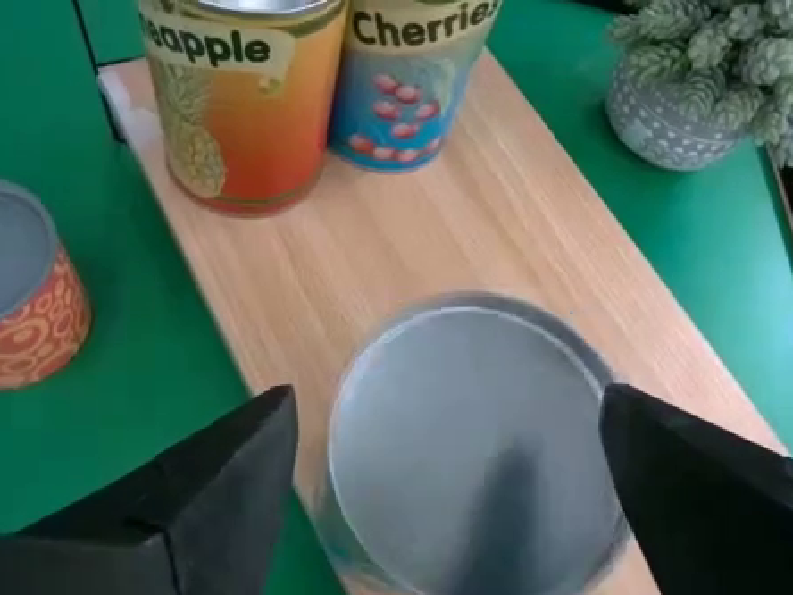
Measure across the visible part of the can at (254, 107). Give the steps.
Physical size ≈ 5.8 cm
Opposite edges: (159, 107), (329, 107)
Size in pixels = 329 - 159 = 170 px
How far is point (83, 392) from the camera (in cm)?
24.1
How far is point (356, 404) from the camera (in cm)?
13.1
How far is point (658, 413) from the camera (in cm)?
9.1
